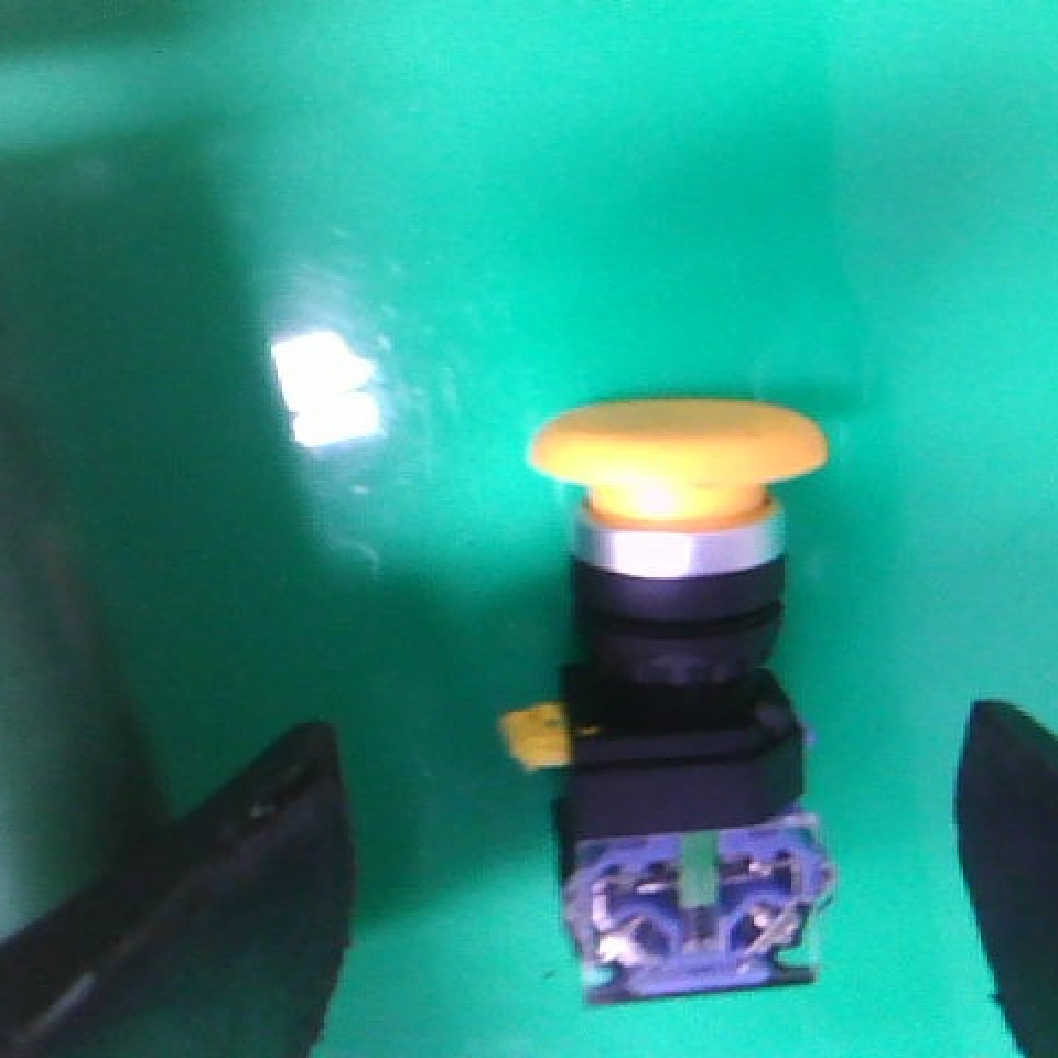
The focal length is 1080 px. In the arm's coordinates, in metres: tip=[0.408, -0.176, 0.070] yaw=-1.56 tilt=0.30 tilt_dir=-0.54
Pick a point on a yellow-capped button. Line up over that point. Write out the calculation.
Yellow-capped button: pixel (684, 463)
Spot straight below the gripper: (639, 735)
Offset right in the picture ~ 0.006 m
Offset up in the picture ~ 0.035 m
Picture right, in the arm's axes = (cos(yaw), sin(yaw)) = (cos(-1.56), sin(-1.56)) = (0.011, -1.000)
Picture up, in the arm's axes = (-sin(yaw), cos(yaw)) = (1.000, 0.011)
Move = offset right * picture right + offset up * picture up = 0.006 * (0.011, -1.000) + 0.035 * (1.000, 0.011) = (0.035, -0.006) m
New position = tip + move = (0.408, -0.176) + (0.035, -0.006) = (0.443, -0.182) m
Length of the move = sqrt(0.035**2 + (-0.006)**2) = 0.036 m
Lined up before moving (within 0.02 m)? 0.036 >= 0.02, so no
